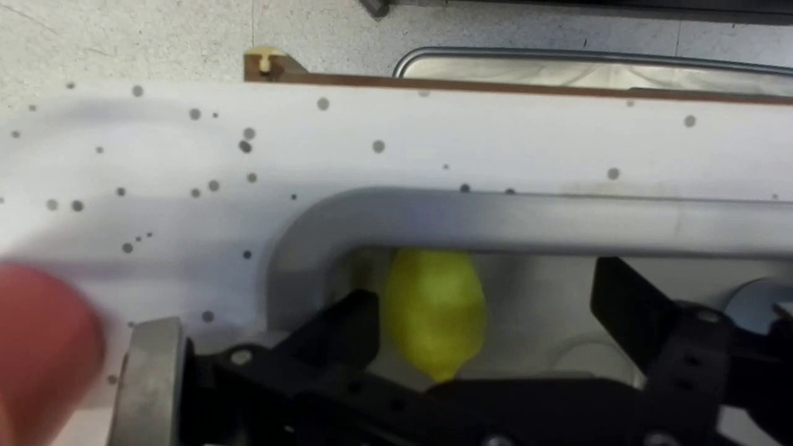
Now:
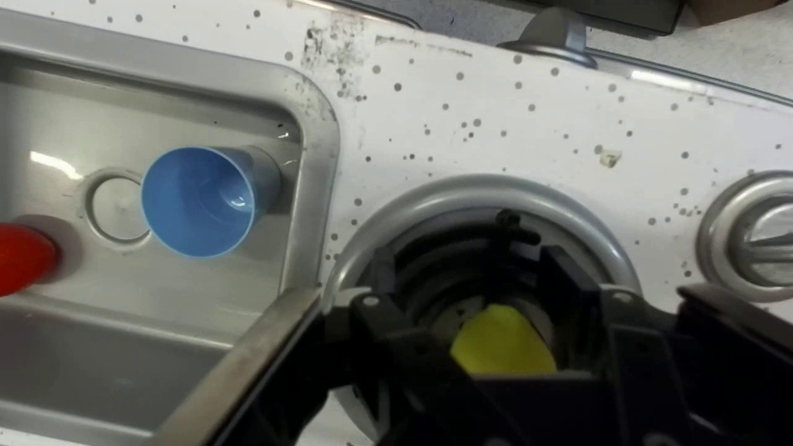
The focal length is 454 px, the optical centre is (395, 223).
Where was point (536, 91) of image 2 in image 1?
out of view
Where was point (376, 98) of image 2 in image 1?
out of view
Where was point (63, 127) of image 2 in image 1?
[538, 312]
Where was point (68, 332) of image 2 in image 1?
out of view
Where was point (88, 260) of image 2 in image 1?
out of view
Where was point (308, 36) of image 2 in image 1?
out of view
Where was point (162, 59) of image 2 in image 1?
out of view
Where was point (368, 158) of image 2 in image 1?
out of view
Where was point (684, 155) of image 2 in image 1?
out of view
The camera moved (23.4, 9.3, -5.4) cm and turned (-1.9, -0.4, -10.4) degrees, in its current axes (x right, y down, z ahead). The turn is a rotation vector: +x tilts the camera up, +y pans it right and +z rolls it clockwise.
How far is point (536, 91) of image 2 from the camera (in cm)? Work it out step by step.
Same point in image 1: out of view, so can't triangulate
Depth ≈ 17.2 cm
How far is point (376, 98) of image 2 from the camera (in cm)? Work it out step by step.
Same point in image 1: out of view, so can't triangulate
Depth ≈ 17.6 cm
